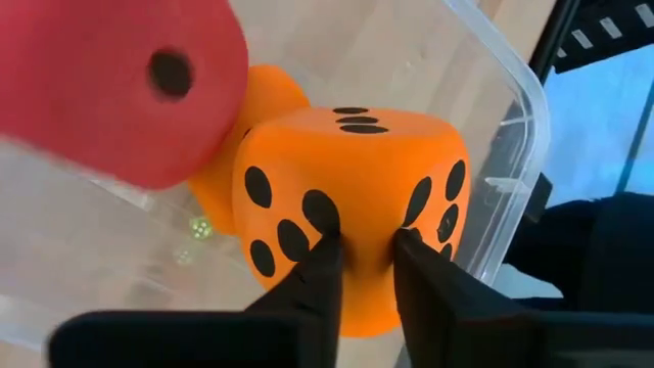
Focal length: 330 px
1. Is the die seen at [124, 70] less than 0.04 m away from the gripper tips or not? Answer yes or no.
no
